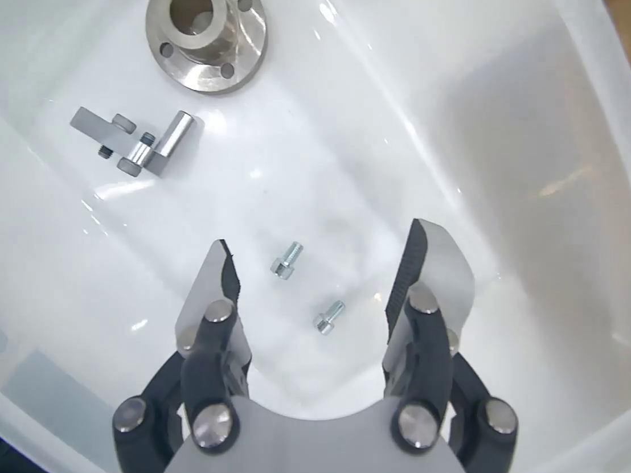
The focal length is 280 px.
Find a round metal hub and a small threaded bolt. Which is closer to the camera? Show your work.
Round metal hub: pixel (206, 18), depth ≈ 13.0 cm
Small threaded bolt: pixel (325, 320), depth ≈ 18.5 cm
Depths: 13.0 < 18.5
Closer: round metal hub
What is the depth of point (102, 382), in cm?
19.0
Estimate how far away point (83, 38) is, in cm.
13.1
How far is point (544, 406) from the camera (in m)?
0.223
